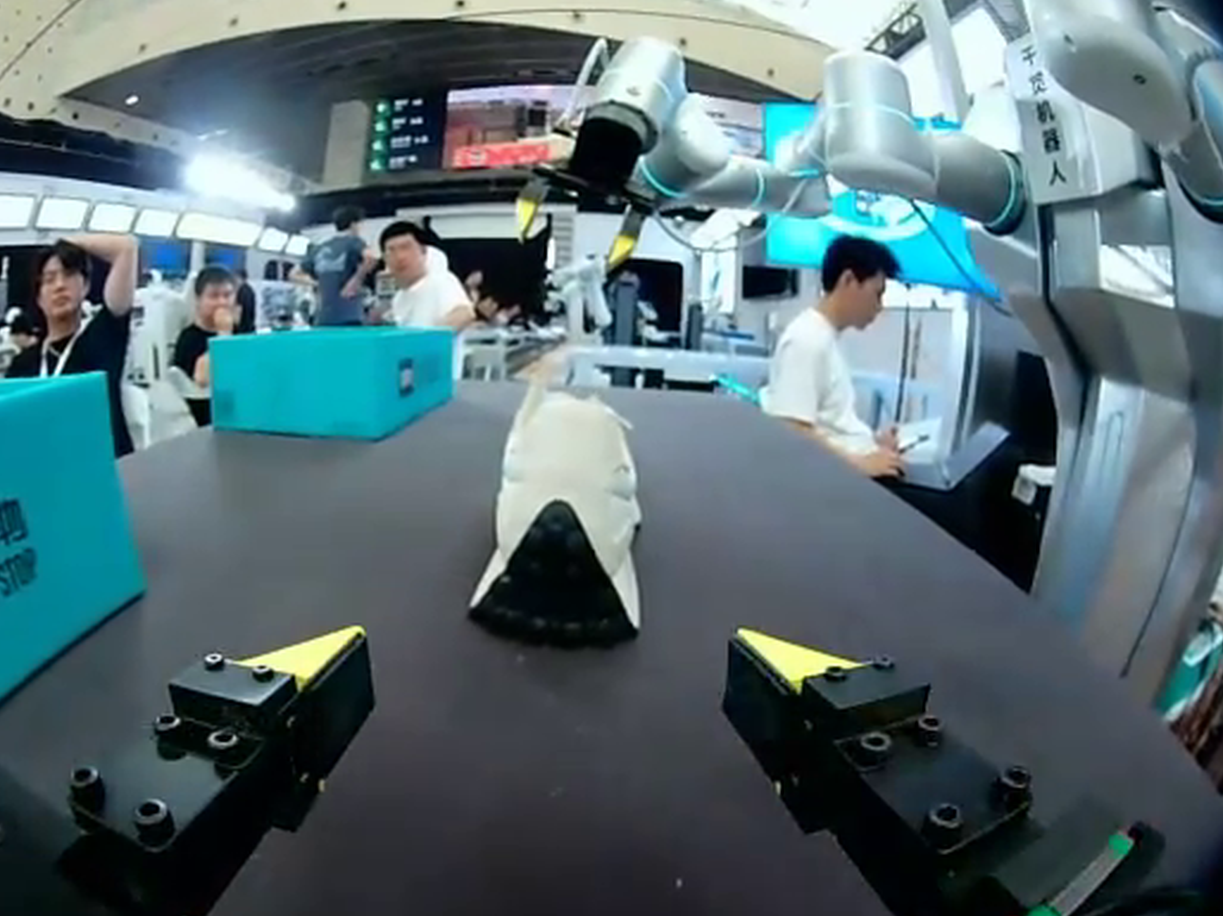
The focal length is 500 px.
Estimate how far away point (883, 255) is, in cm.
111.6
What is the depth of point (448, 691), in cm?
20.8
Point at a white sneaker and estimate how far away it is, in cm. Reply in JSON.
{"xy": [560, 510], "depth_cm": 23.1}
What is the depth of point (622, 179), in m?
0.475
